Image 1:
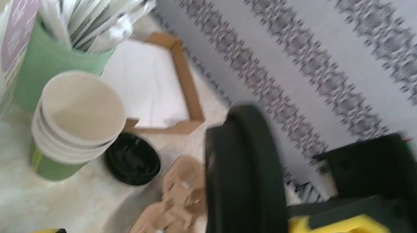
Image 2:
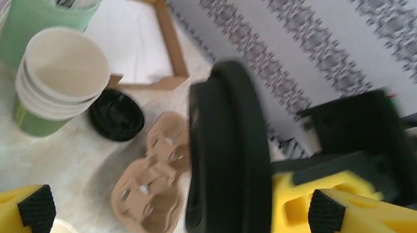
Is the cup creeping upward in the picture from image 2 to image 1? No
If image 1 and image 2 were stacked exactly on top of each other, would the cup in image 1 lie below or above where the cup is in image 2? Below
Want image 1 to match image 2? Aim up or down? Down
